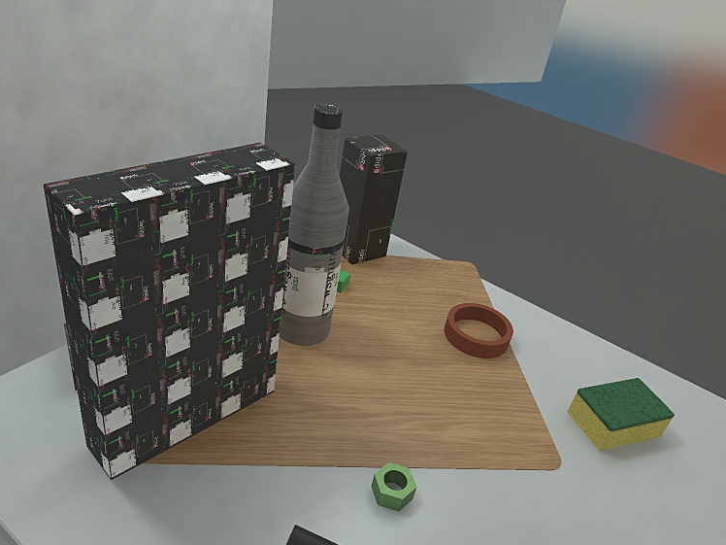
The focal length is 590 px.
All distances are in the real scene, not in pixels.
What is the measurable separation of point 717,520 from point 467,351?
1.102 ft

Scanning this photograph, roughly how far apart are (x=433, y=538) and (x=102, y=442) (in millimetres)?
324

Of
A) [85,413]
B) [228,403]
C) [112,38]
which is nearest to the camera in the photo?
[85,413]

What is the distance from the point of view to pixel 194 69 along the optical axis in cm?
95.7

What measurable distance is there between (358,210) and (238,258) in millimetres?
377

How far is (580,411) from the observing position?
71.0 cm

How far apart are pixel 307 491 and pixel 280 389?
0.141 meters

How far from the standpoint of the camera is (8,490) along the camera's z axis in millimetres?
541

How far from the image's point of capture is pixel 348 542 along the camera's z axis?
1.794 feet

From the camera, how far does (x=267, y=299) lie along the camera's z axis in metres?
0.596

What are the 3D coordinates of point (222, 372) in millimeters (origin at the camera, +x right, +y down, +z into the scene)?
(-144, 102, 602)

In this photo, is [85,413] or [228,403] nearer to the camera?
[85,413]

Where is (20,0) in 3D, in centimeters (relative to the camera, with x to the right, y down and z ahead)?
(-40.9, -32.5, 70.9)

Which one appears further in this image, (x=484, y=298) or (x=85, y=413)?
(x=484, y=298)

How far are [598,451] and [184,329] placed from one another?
1.616 feet

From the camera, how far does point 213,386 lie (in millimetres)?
602

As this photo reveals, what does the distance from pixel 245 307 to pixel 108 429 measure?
162mm

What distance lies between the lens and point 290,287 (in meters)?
0.718

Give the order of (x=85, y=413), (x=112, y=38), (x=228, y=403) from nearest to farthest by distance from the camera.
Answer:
(x=85, y=413) < (x=228, y=403) < (x=112, y=38)

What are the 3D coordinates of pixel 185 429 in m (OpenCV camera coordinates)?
(-0.182, 0.162, 0.605)

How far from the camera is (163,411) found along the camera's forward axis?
567 millimetres

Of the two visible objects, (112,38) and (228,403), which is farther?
(112,38)

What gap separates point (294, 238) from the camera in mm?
681
